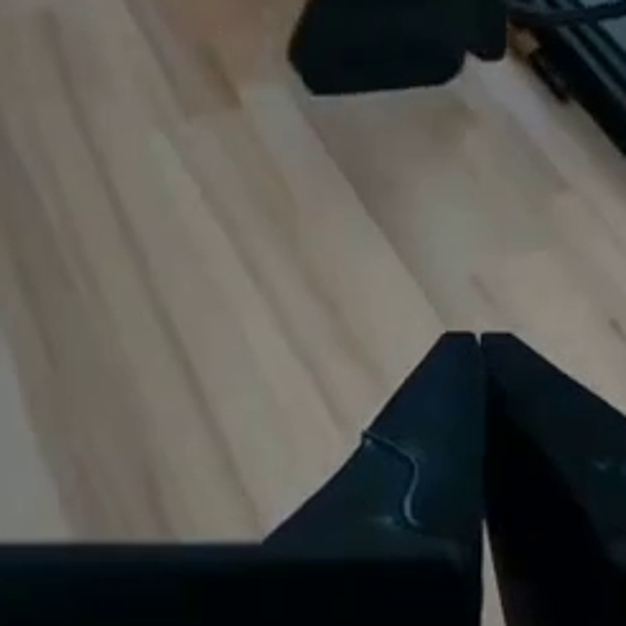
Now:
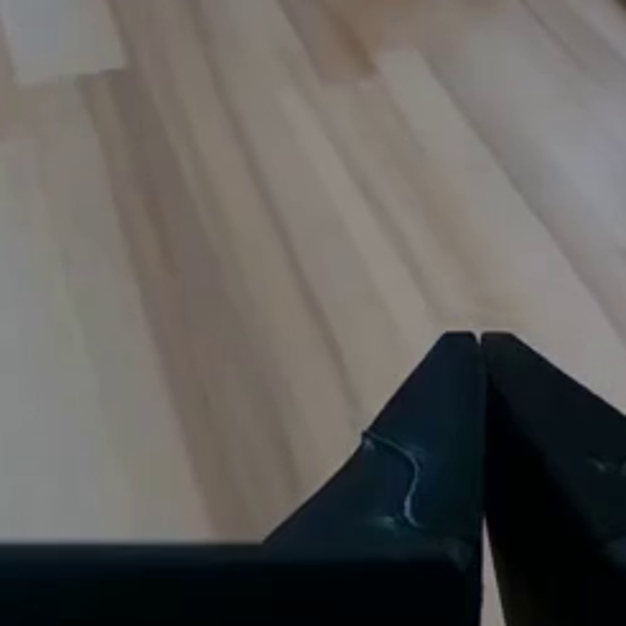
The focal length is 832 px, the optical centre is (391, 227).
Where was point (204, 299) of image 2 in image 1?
[74, 354]
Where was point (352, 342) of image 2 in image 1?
[217, 386]
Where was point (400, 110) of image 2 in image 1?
[264, 143]
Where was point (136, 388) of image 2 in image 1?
[9, 449]
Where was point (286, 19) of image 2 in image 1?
[149, 49]
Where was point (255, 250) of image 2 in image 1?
[123, 300]
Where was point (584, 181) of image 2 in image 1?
[438, 208]
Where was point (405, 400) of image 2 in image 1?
on the gripper
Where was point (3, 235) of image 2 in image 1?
out of view
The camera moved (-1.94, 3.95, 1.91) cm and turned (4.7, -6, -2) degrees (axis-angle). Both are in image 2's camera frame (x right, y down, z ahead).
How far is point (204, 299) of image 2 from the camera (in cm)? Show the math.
Match in image 1: (74, 354)
Lens distortion: small
With the camera's turn undone = (74, 354) rotated by (-4.7, 6, 2) degrees = (161, 410)
Shift in y = 410 - 299 = 111 px
Pixels from centre = 410 - 227 = 183 px
Depth = (focal length * move down - pixels from centre * move ahead) / shift = (832 * 3.95 - 183 * 1.91) / 111 = (3286.4 - 349.53) / 111 = 2936.87 / 111 = 26.5 cm
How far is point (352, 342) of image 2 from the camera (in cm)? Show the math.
Match in image 1: (217, 386)
Lens distortion: small
With the camera's turn undone = (217, 386) rotated by (-4.7, 6, 2) degrees = (297, 450)
Shift in y = 450 - 342 = 108 px
Pixels from centre = 450 - 227 = 223 px
Depth = (focal length * move down - pixels from centre * move ahead) / shift = (832 * 3.95 - 223 * 1.91) / 108 = (3286.4 - 425.93) / 108 = 2860.47 / 108 = 26.5 cm
